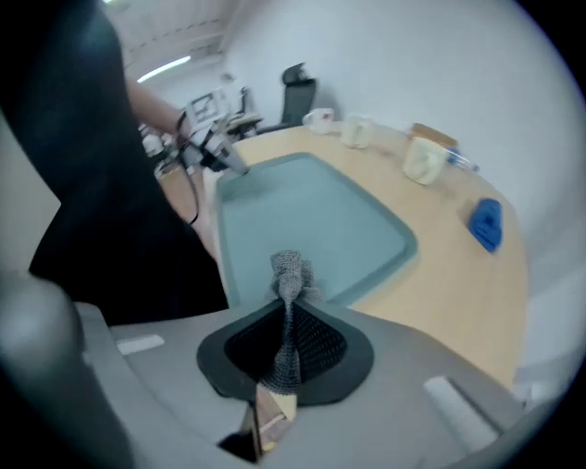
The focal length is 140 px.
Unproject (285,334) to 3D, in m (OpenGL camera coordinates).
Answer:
(-0.005, -0.074, -0.090)

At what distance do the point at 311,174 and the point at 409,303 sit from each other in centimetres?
28.2

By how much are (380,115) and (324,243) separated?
977 mm

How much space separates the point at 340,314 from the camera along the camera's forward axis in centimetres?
7.4

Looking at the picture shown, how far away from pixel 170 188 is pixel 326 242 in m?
3.086

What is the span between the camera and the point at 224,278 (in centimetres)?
15.5

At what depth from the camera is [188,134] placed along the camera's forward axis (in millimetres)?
191

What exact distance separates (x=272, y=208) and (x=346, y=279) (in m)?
0.156

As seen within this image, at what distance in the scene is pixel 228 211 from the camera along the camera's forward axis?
0.233m

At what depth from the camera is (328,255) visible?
0.169m

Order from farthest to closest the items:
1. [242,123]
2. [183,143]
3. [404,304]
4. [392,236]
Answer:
[242,123] > [183,143] > [392,236] > [404,304]

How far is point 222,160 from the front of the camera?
25.3 centimetres

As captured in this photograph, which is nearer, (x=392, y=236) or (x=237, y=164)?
(x=392, y=236)

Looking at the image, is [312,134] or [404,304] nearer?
[404,304]

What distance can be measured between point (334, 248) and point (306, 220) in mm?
60

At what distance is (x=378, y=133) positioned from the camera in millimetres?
499

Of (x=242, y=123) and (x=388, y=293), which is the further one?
(x=242, y=123)

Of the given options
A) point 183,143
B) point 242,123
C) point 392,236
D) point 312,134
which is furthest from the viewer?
point 242,123

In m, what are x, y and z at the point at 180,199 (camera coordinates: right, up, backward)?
(-1.718, 0.528, -1.732)

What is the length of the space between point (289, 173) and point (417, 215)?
0.268 m

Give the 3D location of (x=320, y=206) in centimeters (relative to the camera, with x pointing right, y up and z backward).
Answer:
(4.5, 4.5, -22.2)

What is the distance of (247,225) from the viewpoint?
209mm

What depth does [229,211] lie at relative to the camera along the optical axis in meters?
0.233
